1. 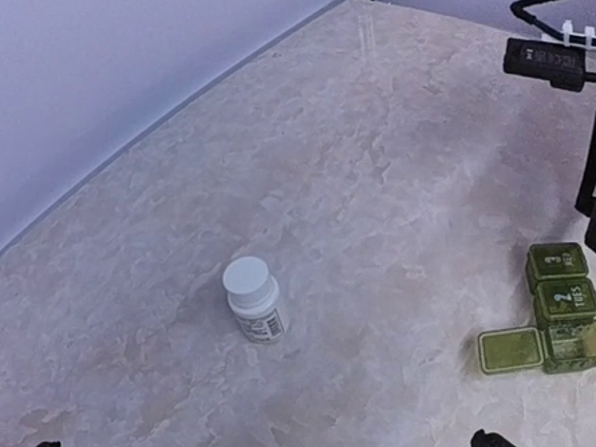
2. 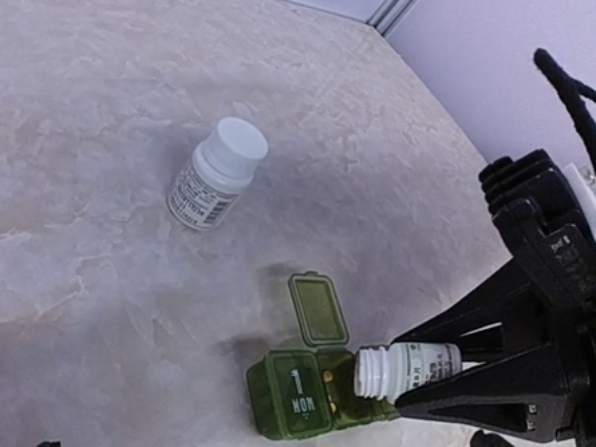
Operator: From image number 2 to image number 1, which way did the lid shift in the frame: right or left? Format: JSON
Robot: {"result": "right"}
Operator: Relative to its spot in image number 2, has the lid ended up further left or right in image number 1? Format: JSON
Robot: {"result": "right"}
